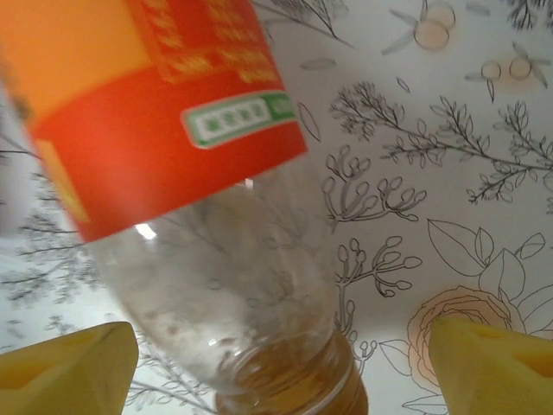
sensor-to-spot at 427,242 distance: 11.3cm
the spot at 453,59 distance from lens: 10.7cm
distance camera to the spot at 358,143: 11.1cm
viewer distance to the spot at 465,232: 11.2cm
